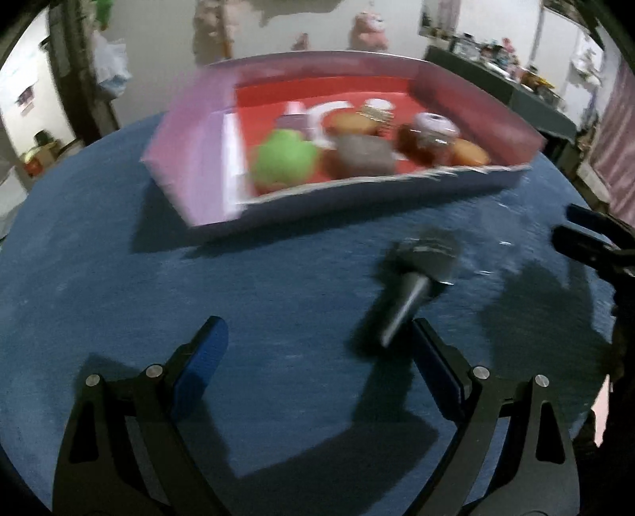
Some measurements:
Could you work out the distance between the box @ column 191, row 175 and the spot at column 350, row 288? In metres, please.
0.127
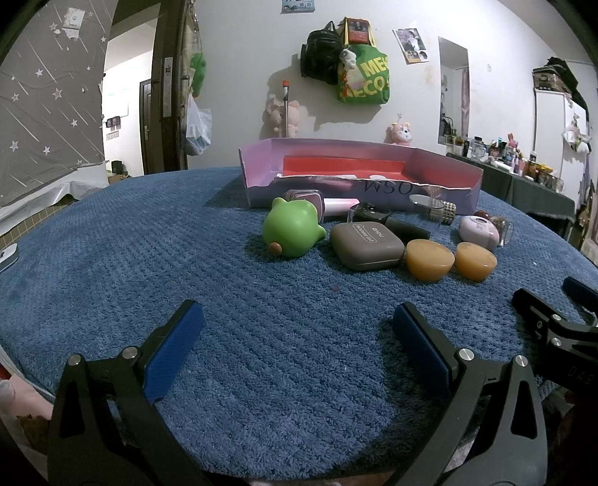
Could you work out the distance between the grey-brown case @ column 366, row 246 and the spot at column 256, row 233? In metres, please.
0.099
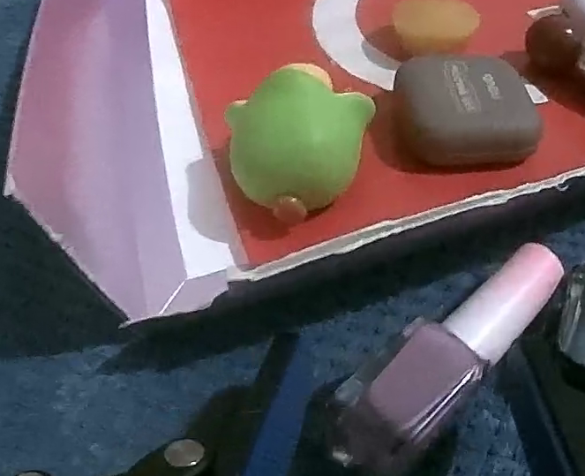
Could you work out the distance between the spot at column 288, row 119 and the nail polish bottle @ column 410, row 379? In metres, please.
0.082
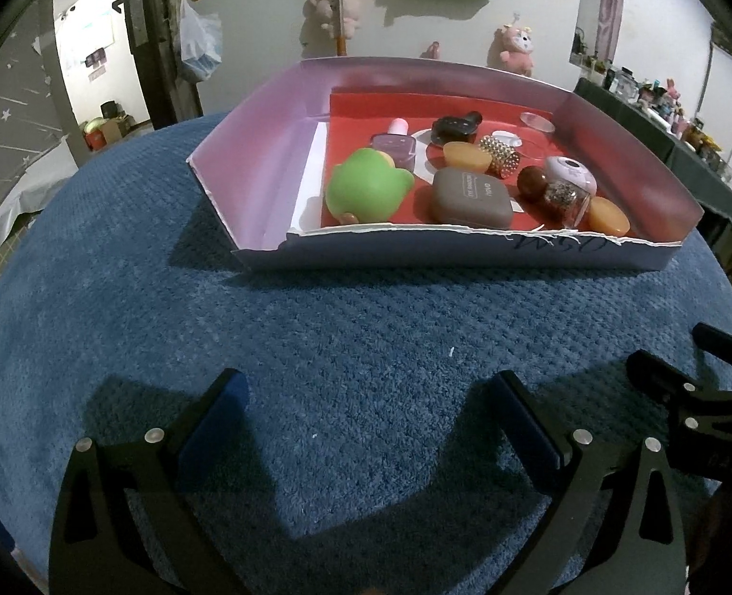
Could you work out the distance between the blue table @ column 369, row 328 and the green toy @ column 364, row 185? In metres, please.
0.069
